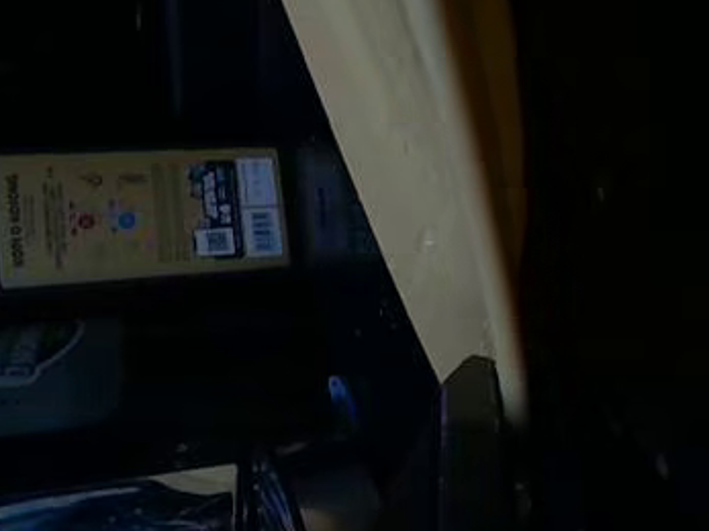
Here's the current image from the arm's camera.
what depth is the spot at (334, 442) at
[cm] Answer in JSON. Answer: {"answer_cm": 32.3}
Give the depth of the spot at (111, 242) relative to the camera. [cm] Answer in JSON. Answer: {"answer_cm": 41.1}
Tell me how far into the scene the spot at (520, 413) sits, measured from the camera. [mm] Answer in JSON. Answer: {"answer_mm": 84}
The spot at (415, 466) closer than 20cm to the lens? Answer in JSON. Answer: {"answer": true}
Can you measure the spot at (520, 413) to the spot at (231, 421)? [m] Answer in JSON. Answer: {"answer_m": 0.287}
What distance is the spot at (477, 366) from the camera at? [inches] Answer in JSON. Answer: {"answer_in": 3.7}
